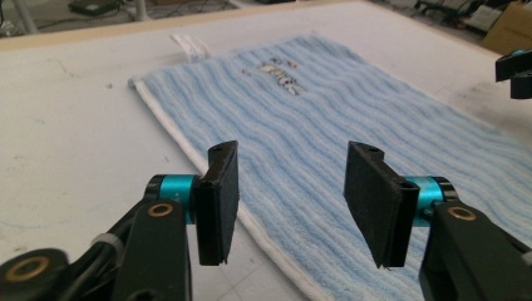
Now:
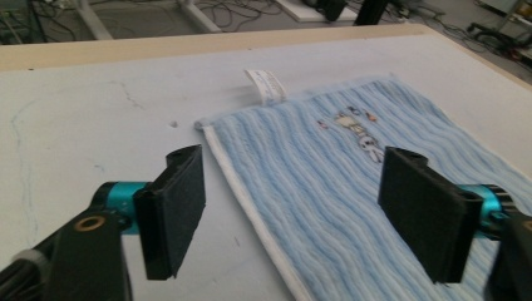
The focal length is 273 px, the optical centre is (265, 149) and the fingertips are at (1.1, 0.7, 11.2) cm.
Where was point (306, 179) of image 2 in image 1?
[228, 111]
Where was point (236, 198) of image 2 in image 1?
[163, 127]
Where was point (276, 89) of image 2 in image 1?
[200, 48]
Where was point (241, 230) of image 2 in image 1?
[168, 148]
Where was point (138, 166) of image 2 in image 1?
[77, 117]
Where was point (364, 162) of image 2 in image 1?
[283, 95]
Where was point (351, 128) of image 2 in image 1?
[272, 72]
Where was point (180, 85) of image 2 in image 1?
[114, 57]
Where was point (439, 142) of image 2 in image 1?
[352, 76]
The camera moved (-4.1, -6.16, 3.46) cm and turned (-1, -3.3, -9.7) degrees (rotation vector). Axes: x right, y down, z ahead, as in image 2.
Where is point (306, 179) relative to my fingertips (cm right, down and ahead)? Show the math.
Match in image 1: (228, 111)
Lens distortion: small
With the camera's turn undone = (228, 111) rotated by (1, 3.3, 9.7) degrees = (251, 102)
Parallax in y = 102 - 179 = -77 px
Pixels from centre = 102 - 149 = -47 px
Depth = (focal length * move down - pixels from centre * move ahead) / parallax = (273 * (-6.16) - (-47) * 3.46) / (-77) = (-1681.68 - (-162.62)) / (-77) = -1519.06 / (-77) = 19.7 cm
Right of the camera = (x - centre x) * depth / focal length = (306 - 265) * 19.7 / 273 = 3.0 cm
Down from the camera = (y - centre y) * depth / focal length = (179 - 149) * 19.7 / 273 = 2.2 cm
From the fingertips = (right, down, depth) - fingertips = (3.0, 2.2, 19.7) - (1.1, 0.7, 11.2) = (1.9, 1.5, 8.5) cm
Between the fingers? no
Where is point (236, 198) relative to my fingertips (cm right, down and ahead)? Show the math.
Match in image 1: (163, 127)
Lens distortion: small
With the camera's turn undone = (163, 127) rotated by (1, 3.3, 9.7) degrees = (186, 107)
Parallax in y = 107 - 198 = -91 px
Pixels from centre = 107 - 149 = -42 px
Depth = (focal length * move down - pixels from centre * move ahead) / parallax = (273 * (-6.16) - (-42) * 3.46) / (-91) = (-1681.68 - (-145.32)) / (-91) = -1536.36 / (-91) = 16.9 cm
Right of the camera = (x - centre x) * depth / focal length = (236 - 265) * 16.9 / 273 = -1.8 cm
Down from the camera = (y - centre y) * depth / focal length = (198 - 149) * 16.9 / 273 = 3.0 cm
From the fingertips = (right, down, depth) - fingertips = (-1.8, 3.0, 16.9) - (1.1, 0.7, 11.2) = (-2.9, 2.3, 5.7) cm
Between the fingers? no
